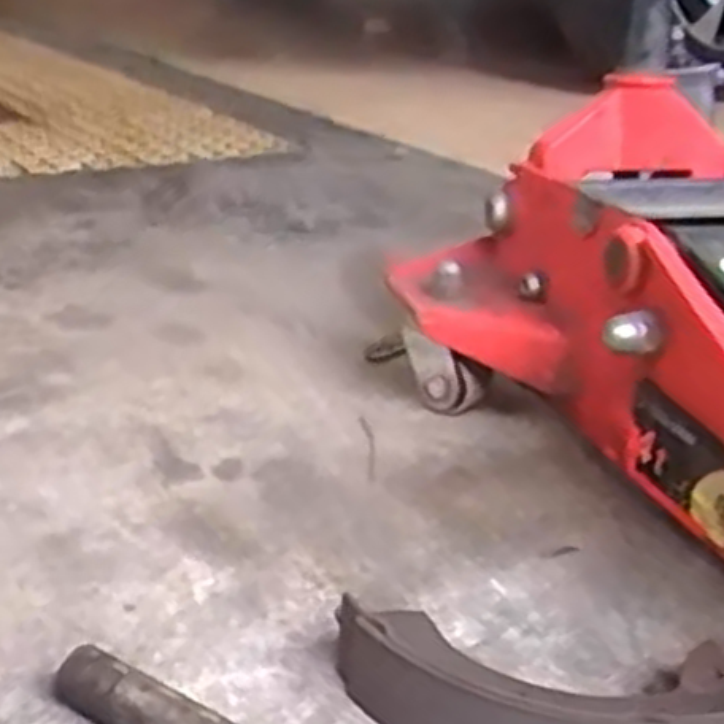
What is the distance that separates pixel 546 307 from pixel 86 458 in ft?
0.97

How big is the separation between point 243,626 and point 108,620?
0.06 m

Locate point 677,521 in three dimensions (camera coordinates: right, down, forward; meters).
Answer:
(0.168, 0.086, 0.598)

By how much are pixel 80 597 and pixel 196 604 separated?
0.06 metres

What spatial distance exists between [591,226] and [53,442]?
1.135 feet

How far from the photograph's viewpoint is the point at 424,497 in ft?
2.04

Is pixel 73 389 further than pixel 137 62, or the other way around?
pixel 137 62

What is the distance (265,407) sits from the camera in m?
0.73

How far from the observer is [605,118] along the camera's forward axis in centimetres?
74.9

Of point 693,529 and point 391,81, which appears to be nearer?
point 693,529

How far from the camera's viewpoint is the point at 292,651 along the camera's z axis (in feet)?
1.58

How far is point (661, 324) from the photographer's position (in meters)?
0.58

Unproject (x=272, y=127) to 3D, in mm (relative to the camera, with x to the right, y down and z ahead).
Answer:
(-128, -330, 1574)

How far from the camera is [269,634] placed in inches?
19.64

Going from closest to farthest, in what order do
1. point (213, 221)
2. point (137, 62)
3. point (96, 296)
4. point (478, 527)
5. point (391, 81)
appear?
point (478, 527), point (96, 296), point (213, 221), point (137, 62), point (391, 81)

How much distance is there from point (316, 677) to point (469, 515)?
0.551 feet

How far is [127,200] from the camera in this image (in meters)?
1.23

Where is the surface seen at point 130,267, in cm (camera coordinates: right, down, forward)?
(-20.8, -8.5, 99.0)

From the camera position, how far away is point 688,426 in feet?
1.90

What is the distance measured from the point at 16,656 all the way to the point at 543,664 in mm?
231

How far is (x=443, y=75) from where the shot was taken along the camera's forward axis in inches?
98.64

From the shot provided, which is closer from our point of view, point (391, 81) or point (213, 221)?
point (213, 221)

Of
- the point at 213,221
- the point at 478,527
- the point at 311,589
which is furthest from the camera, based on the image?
the point at 213,221
